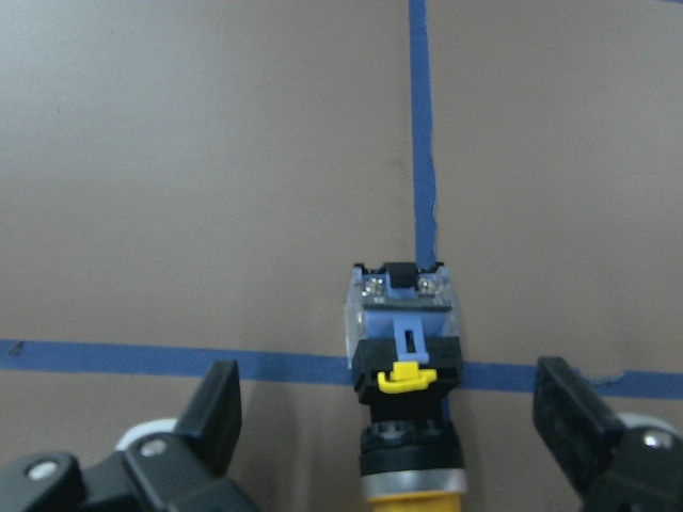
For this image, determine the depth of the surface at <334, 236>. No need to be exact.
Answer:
0.20 m
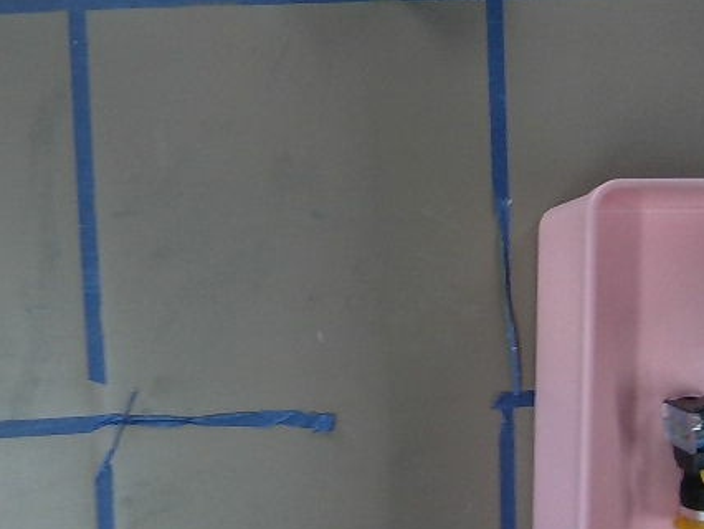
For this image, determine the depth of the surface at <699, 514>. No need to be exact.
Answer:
0.43 m
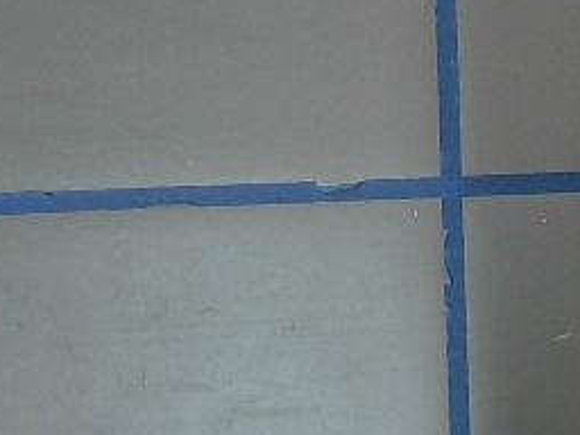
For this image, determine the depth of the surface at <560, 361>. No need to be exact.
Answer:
0.49 m
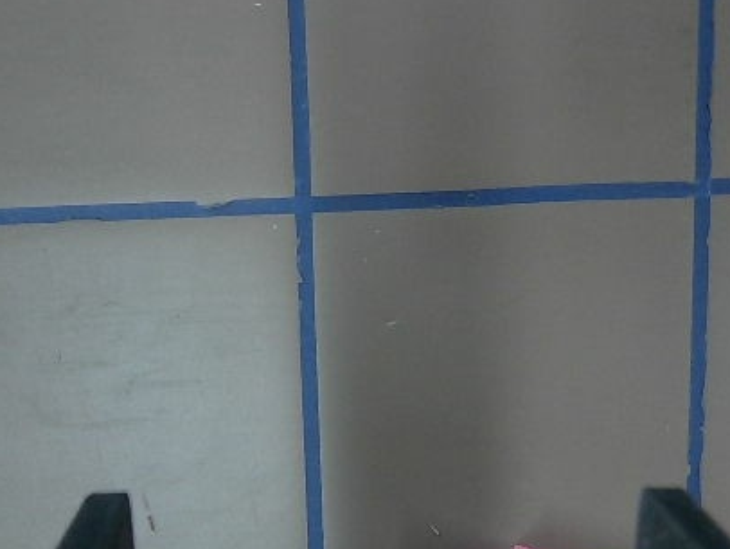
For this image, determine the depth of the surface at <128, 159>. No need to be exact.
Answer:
0.49 m
